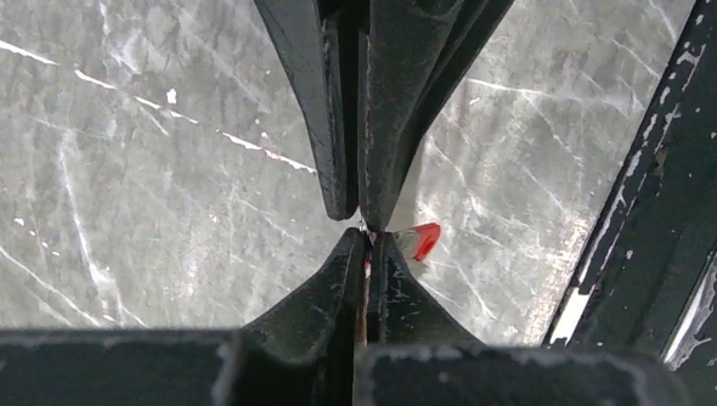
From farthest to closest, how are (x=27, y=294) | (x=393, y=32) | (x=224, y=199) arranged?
(x=27, y=294) > (x=224, y=199) > (x=393, y=32)

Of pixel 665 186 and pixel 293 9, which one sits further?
pixel 665 186

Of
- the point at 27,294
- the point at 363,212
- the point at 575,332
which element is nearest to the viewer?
the point at 363,212

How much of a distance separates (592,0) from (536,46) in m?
0.04

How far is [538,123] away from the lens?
282 millimetres

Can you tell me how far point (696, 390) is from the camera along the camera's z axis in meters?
0.28

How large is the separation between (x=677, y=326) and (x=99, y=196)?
1.136 feet

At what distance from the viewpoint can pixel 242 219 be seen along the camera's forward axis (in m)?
0.32

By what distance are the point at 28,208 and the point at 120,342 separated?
1.174 feet

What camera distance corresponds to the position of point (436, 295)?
30.5cm

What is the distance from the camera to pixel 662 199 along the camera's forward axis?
276 mm

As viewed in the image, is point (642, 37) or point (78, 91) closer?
point (642, 37)

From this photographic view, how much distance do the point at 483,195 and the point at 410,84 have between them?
0.663 feet

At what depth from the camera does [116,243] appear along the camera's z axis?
33.4 centimetres

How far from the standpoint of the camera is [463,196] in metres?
0.29

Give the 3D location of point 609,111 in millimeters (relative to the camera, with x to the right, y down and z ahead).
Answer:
(137, -50, 275)

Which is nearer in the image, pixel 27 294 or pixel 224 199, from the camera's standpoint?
pixel 224 199

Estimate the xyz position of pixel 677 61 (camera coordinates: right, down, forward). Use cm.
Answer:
(17.1, -7.6, 26.5)

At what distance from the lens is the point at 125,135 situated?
0.32m

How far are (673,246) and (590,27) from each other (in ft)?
0.42

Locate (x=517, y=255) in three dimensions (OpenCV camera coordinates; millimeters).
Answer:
(90, 30, 294)

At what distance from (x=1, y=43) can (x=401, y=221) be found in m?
0.27

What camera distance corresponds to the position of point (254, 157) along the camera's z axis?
311 mm
